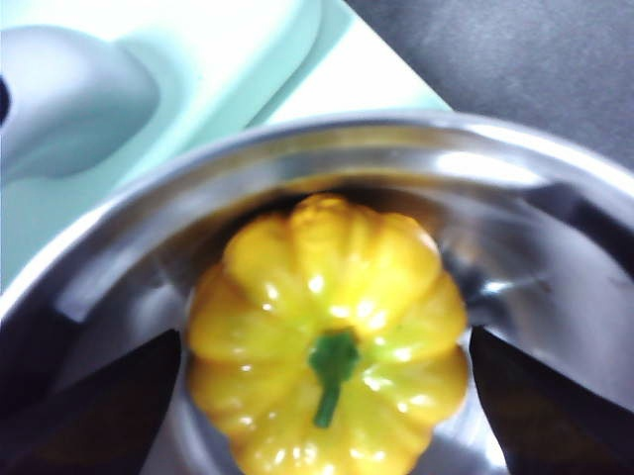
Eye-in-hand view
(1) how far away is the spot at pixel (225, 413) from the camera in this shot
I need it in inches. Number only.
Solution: 4.1
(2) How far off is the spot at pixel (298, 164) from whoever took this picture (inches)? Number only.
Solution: 3.8
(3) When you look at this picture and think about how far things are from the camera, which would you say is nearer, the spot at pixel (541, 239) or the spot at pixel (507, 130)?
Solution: spot at pixel (507, 130)
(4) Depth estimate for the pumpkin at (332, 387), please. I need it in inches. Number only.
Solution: 4.0
